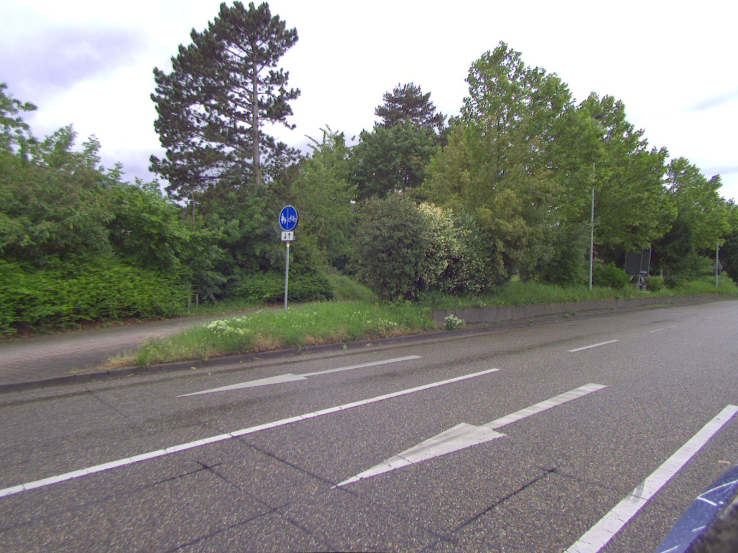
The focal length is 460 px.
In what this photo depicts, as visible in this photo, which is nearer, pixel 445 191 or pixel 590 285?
pixel 445 191

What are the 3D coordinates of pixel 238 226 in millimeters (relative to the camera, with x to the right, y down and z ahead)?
(-5685, -2113, 19672)

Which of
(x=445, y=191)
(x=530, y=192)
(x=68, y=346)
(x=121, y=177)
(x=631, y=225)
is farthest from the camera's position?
(x=631, y=225)

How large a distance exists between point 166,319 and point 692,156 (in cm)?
4408

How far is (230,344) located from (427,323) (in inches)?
231

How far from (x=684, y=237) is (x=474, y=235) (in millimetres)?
25034

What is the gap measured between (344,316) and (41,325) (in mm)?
7356

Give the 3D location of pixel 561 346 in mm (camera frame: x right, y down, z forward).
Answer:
(4193, 1482, 10297)

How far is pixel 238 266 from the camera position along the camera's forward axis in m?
22.4

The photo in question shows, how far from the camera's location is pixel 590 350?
32.5 feet

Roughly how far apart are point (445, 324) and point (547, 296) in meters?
7.07

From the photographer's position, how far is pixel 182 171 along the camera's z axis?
21.6 m

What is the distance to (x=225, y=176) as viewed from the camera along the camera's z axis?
869 inches

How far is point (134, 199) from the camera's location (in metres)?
13.2

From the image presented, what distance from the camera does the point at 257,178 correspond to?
72.5 feet

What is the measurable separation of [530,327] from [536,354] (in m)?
5.67

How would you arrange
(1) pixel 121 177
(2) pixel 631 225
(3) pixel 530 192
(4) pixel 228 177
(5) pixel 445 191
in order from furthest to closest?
(2) pixel 631 225, (4) pixel 228 177, (5) pixel 445 191, (3) pixel 530 192, (1) pixel 121 177

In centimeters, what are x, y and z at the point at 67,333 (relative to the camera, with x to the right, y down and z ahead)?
(-709, 129, 1041)

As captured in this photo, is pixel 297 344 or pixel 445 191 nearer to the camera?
pixel 297 344

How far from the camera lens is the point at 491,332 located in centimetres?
1300

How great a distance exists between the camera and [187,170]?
22235 mm

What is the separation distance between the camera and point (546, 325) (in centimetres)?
1519
